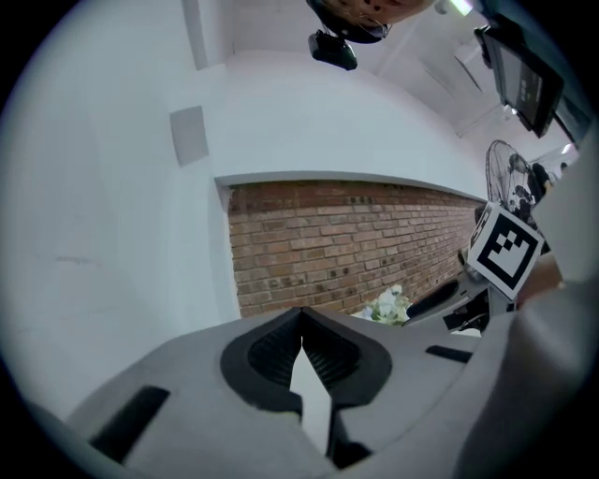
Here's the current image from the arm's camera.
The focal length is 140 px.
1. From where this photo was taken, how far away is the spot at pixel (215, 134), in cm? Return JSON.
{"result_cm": 51}
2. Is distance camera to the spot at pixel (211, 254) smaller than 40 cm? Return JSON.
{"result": false}
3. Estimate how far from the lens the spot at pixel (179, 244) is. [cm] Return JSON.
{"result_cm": 43}
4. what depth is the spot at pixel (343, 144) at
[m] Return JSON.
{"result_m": 0.70}
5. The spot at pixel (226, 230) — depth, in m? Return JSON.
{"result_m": 0.66}
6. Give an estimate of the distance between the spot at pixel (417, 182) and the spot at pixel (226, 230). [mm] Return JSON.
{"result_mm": 1363}
